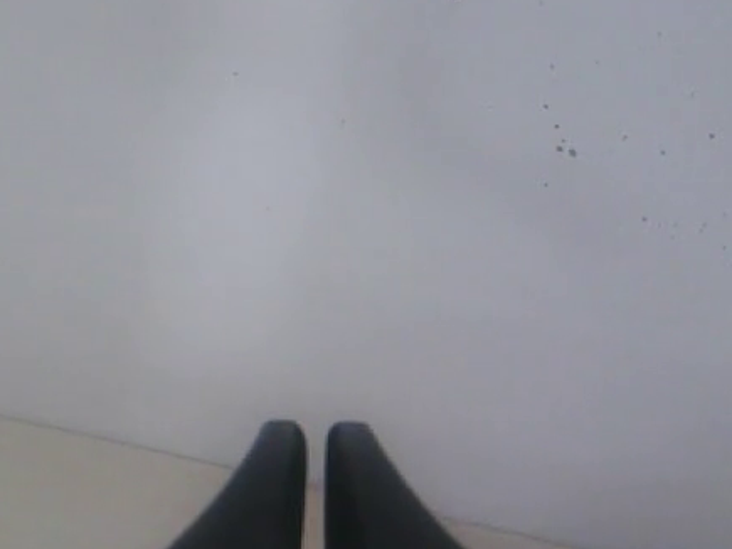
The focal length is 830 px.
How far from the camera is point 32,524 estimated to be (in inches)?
23.58

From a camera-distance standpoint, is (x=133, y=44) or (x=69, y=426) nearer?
(x=133, y=44)

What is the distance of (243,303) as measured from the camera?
2.163 feet

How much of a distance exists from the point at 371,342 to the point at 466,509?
0.554 ft

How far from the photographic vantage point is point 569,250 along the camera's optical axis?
61.8 cm

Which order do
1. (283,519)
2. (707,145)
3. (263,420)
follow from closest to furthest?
(283,519)
(707,145)
(263,420)

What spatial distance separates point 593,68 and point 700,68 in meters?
0.069

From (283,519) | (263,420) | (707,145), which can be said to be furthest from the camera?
(263,420)

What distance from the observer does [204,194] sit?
63.3 cm

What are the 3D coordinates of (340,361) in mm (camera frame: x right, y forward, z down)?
(-20, 666, 70)

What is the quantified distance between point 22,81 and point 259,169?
19.0cm

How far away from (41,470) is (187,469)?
0.119 meters

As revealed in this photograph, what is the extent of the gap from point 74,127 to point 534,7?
346mm

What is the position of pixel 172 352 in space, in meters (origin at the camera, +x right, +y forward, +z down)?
(-0.161, 0.681, 0.065)

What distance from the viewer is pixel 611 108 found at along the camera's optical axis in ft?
1.916

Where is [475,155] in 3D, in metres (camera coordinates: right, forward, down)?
(0.079, 0.603, -0.085)

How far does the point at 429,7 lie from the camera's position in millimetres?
574

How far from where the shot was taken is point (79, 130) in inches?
24.70

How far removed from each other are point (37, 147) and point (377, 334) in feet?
0.989

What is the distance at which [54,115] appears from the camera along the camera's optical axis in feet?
2.052

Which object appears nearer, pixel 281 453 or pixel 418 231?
pixel 281 453

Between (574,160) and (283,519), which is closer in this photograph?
(283,519)

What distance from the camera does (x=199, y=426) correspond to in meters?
0.701
